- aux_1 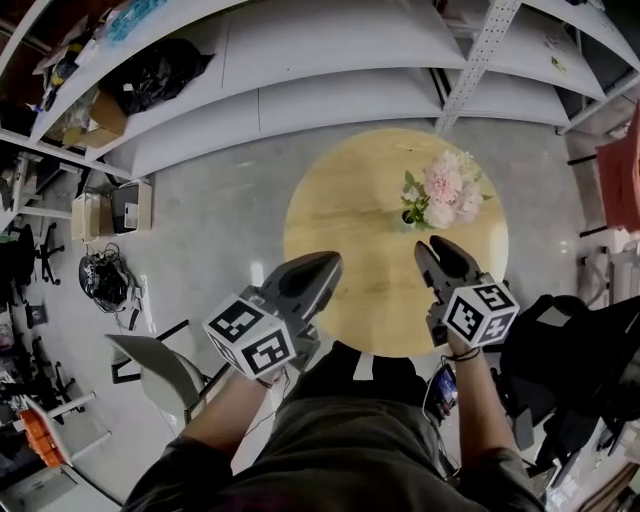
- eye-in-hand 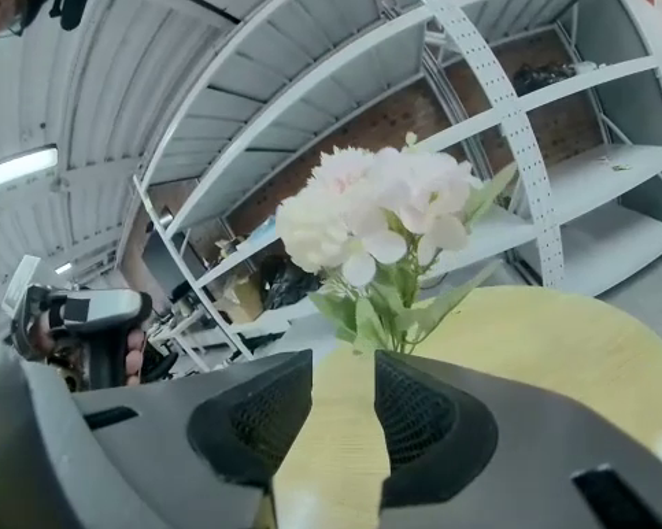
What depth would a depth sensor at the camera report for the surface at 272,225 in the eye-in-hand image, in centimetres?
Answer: Close to 103.3 cm.
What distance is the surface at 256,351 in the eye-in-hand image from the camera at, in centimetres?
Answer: Around 226.0 cm.
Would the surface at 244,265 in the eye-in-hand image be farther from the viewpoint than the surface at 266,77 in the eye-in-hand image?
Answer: yes
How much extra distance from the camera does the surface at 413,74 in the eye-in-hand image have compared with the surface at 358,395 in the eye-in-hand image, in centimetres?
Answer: 53.8 cm behind.
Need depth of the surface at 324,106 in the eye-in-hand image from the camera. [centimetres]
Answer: 87.4 cm or so.
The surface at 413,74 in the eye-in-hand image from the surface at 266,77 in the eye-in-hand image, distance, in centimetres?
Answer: I get 85.3 cm.
